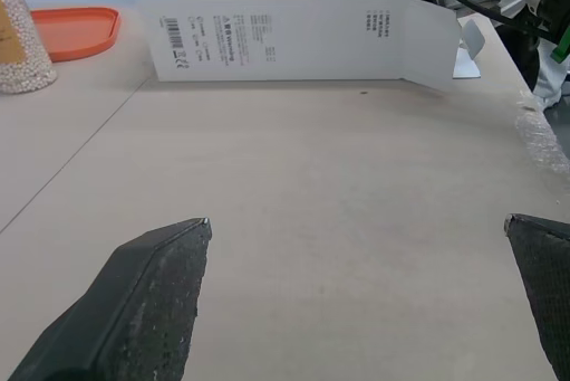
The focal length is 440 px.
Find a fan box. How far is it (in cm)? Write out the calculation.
Pixel: (331, 13)
Edge pixels: (138, 5), (453, 13)
Apparent size = sqrt((453 - 138)^2 + (13 - 5)^2) = 315 px
Real size ≈ 27.4 cm
Depth = focal length * real size / apparent size = 440 * 27.4 / 315 = 38.3 cm
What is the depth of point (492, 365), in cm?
20.9
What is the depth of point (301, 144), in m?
0.361
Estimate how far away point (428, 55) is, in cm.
40.2
